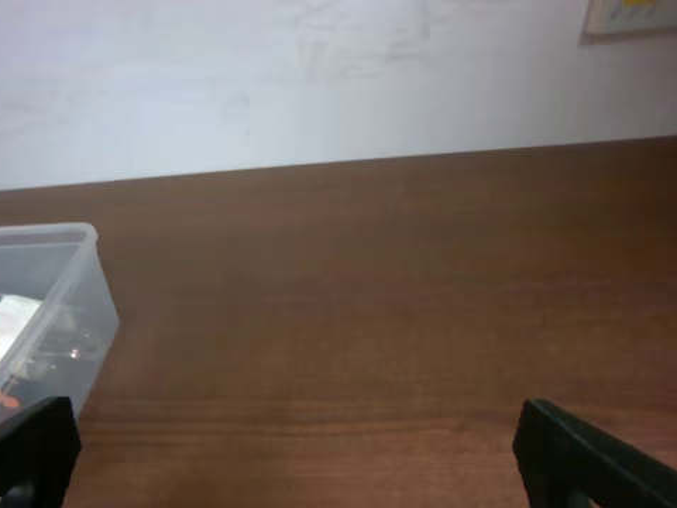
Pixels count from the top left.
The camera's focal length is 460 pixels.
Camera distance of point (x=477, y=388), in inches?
13 inches.
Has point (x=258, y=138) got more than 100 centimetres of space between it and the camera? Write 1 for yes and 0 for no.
0
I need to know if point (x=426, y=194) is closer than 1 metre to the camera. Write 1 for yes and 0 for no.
1
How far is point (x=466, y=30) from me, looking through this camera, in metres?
0.56 metres.
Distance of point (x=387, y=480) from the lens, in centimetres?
28 centimetres.
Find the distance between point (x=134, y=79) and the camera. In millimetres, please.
566 millimetres.
